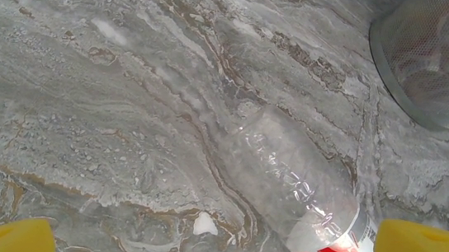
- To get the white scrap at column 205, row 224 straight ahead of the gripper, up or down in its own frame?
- down
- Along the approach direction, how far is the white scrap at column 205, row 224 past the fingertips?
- approximately 4.9 in
